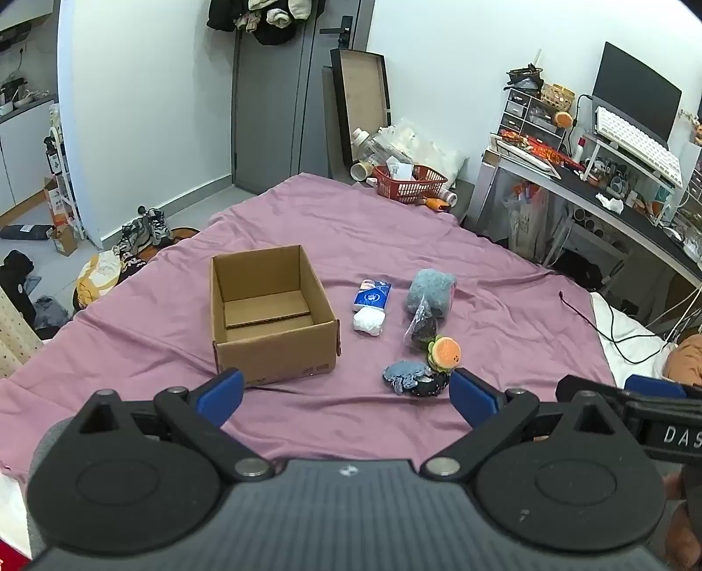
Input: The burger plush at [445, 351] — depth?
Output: 46.1 cm
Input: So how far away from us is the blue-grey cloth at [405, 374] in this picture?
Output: 41.8 cm
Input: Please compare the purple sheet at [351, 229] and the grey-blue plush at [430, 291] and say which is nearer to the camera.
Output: the grey-blue plush
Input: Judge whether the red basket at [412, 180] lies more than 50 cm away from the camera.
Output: yes
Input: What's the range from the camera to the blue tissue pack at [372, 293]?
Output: 53.9 cm
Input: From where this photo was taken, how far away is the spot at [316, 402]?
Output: 39.6 cm
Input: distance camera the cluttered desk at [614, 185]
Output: 75.3 cm
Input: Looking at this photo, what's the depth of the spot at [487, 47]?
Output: 82.2 cm
